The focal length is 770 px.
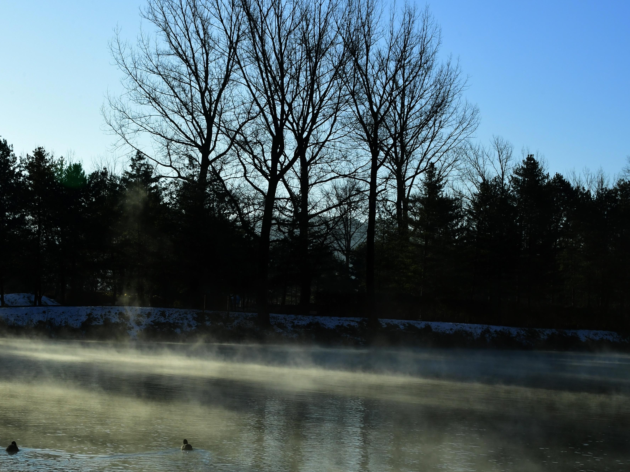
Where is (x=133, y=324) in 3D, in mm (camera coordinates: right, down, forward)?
(-6801, 3315, 28753)

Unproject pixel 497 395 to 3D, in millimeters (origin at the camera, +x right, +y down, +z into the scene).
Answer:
(3422, 2988, 14367)

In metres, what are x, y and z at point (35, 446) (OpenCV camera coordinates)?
(-2.96, 2.23, 8.14)

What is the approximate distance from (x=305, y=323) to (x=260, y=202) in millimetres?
5921

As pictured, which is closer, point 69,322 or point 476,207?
point 69,322

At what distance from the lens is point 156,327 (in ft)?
95.1

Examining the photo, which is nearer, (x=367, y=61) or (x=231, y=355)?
(x=231, y=355)

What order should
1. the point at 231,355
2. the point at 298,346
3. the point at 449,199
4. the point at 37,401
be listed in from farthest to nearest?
the point at 449,199, the point at 298,346, the point at 231,355, the point at 37,401

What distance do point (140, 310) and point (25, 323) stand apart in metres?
4.25

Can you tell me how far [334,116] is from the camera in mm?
33269

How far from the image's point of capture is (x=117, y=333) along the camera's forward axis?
27860 mm

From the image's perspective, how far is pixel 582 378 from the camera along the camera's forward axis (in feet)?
61.6

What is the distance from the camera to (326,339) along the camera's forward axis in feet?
98.1

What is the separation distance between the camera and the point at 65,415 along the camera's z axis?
33.4 feet

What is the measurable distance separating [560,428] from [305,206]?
24.3m

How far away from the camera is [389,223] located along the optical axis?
50.1 metres

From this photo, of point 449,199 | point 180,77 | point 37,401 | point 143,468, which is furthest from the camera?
point 449,199

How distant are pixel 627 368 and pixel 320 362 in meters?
9.70

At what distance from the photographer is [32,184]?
139 ft

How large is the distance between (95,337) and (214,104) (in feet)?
39.9

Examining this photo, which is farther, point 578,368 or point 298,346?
point 298,346

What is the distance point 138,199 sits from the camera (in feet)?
129

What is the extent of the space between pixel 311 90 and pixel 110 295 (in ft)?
92.1
